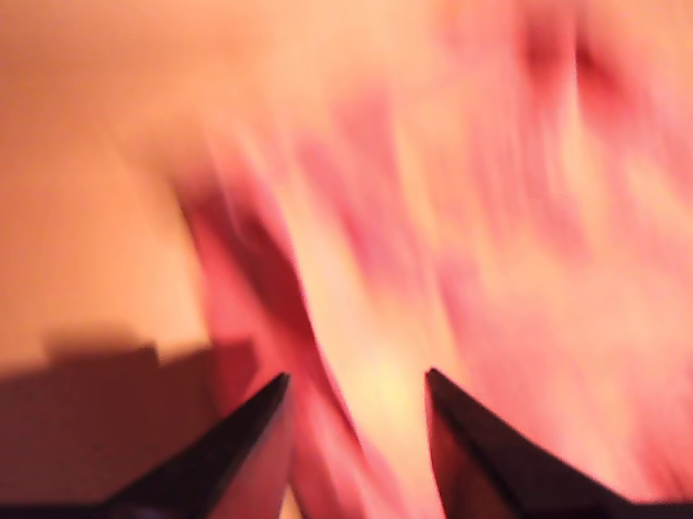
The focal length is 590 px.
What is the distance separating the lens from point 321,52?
22.1 centimetres

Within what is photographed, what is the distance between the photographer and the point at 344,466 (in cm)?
21.1

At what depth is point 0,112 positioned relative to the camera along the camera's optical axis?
0.18 metres

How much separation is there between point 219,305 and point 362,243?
5.7cm

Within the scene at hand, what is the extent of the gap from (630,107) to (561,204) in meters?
0.06

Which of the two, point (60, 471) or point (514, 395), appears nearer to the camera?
point (60, 471)

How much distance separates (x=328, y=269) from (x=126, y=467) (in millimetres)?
93

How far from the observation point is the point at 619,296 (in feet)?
0.85

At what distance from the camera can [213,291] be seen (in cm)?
20.0

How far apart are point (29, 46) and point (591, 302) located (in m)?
0.23

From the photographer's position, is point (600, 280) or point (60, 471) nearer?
point (60, 471)

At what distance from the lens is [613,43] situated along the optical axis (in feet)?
0.88

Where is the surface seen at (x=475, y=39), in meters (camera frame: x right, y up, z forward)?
(0.053, 0.091, 0.245)

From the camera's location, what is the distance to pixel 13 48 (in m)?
0.19

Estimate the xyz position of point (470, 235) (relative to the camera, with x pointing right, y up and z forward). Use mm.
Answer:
(50, 10, 235)

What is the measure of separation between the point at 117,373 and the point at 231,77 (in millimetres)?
108

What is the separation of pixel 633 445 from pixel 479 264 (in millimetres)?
109

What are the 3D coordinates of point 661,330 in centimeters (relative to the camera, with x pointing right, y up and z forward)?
(14.1, -3.2, 26.5)

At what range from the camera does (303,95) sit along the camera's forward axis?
21.7 centimetres

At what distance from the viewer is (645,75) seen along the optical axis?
273 millimetres
